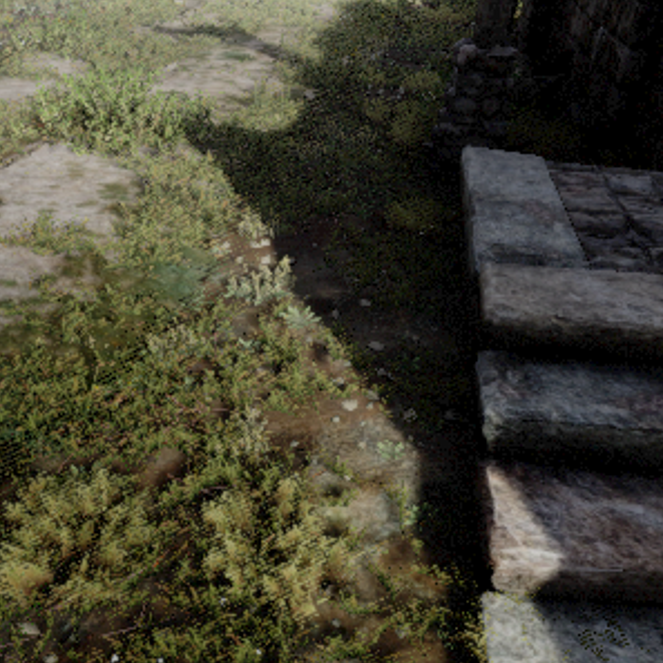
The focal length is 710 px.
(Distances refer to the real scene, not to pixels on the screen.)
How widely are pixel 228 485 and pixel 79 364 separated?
1.34m

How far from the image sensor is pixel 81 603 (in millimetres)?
3124

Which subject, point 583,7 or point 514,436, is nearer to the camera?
point 514,436

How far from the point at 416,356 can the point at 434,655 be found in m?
2.43

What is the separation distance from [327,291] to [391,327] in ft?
2.27

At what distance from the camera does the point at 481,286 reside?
462 centimetres

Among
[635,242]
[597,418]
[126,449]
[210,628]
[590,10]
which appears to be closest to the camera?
[210,628]

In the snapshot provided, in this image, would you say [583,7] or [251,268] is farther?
[583,7]

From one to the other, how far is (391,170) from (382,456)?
14.2ft

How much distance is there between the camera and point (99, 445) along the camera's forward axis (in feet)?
13.1

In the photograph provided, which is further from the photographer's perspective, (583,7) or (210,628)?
(583,7)

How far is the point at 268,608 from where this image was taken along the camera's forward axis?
10.6 feet

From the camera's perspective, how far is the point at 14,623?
3.08 m

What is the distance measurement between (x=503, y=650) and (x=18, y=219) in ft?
16.6

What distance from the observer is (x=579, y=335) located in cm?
420

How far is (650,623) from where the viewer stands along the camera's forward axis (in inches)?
123

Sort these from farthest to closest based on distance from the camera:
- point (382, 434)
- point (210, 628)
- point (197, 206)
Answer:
1. point (197, 206)
2. point (382, 434)
3. point (210, 628)

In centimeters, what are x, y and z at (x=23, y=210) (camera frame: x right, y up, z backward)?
(-257, 96, -620)

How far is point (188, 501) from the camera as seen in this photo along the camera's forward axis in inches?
149

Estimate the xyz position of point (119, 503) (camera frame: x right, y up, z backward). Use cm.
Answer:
(-115, -93, -374)

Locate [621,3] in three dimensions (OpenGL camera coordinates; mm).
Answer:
(3417, 3766, -9240)

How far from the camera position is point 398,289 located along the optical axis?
596 cm

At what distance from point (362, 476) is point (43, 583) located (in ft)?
5.84
